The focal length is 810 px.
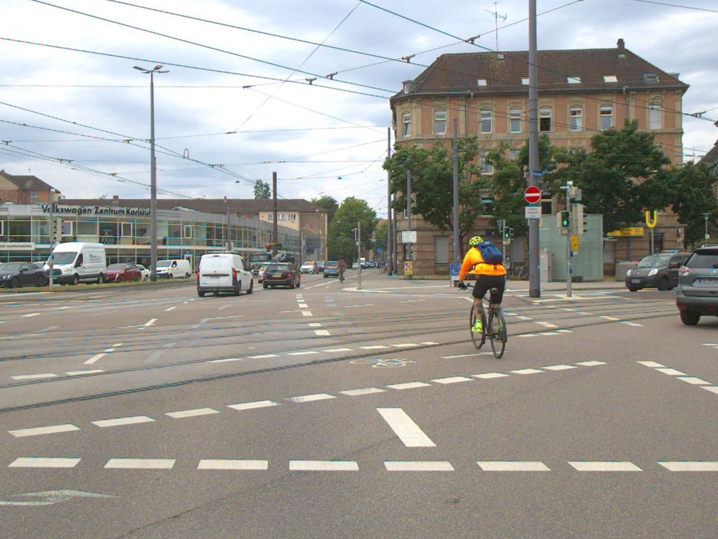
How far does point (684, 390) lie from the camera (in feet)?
30.8

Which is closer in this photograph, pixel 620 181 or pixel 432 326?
pixel 432 326

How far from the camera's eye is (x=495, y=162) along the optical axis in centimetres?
6619

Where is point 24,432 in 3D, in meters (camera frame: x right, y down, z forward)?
(-2.78, 1.30, 6.71)

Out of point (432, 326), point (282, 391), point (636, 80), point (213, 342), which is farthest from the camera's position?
point (636, 80)

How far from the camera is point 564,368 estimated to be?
1098 cm

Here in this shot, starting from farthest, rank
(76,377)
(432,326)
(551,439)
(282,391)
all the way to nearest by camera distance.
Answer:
(432,326) > (76,377) > (282,391) > (551,439)

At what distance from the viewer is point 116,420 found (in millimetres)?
7142

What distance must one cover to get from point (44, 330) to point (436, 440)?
1240 cm

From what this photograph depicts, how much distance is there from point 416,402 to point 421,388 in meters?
0.90

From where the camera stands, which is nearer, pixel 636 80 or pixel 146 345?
pixel 146 345

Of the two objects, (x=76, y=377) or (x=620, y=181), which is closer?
(x=76, y=377)

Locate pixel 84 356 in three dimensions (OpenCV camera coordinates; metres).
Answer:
(-4.02, 1.22, 11.79)

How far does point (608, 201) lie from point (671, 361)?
183ft

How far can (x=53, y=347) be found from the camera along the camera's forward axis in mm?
13480

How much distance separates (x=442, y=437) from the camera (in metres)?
6.96

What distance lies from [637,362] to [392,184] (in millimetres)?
52186

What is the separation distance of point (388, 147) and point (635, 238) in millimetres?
22954

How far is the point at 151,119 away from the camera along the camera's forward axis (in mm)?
56018

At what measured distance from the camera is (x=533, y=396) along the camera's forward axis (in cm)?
890

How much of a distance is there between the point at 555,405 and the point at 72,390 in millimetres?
5073

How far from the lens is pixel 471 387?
9.31 metres

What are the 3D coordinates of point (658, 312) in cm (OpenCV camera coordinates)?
(773, 105, 2128)
